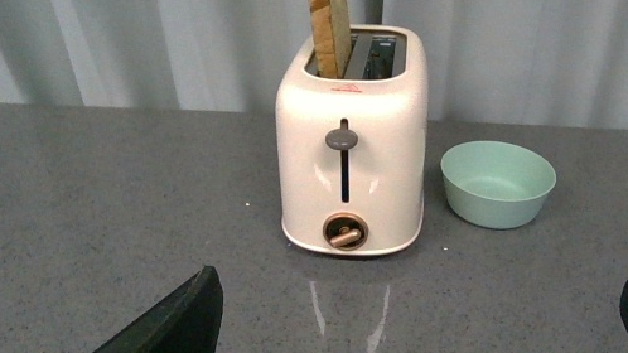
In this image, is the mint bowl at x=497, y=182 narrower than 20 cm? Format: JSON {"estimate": true}
